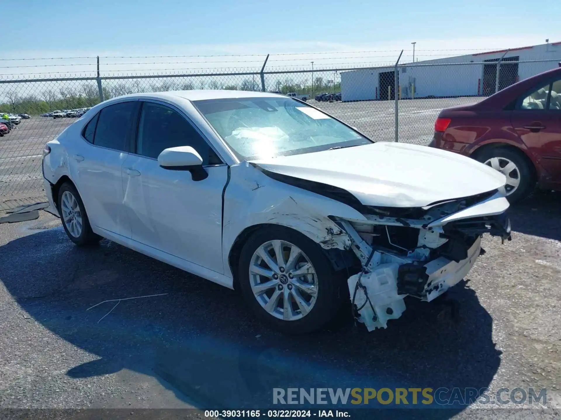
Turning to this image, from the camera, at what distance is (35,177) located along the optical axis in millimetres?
10602

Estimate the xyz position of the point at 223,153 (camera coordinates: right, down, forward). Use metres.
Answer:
(-0.43, -0.42, 3.80)

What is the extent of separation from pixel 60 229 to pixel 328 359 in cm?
475

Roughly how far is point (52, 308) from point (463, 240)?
10.8ft

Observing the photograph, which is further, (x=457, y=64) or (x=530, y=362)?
(x=457, y=64)

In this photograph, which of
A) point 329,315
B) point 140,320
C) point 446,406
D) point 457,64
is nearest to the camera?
point 446,406

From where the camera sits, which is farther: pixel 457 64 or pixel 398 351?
pixel 457 64

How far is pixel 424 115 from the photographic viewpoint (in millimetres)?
19891

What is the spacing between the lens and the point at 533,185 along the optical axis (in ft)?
20.1

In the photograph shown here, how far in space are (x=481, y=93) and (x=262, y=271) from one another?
115 ft

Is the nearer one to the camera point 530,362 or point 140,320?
point 530,362

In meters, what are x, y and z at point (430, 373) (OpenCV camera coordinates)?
(0.90, 0.98, 3.05)

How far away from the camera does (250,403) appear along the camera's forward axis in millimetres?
2861

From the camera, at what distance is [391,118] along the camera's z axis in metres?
18.0

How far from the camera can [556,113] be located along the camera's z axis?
5.82 meters

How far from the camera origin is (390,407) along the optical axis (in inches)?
110

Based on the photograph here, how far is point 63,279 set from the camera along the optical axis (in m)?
4.89

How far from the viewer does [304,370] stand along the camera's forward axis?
10.3 ft

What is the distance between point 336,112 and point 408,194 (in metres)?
12.4

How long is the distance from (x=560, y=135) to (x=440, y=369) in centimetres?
386

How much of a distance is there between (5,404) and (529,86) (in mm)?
6122

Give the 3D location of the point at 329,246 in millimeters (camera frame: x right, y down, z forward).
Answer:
(305, 228, 3182)

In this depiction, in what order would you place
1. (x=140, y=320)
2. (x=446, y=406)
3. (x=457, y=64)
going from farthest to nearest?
(x=457, y=64) > (x=140, y=320) > (x=446, y=406)
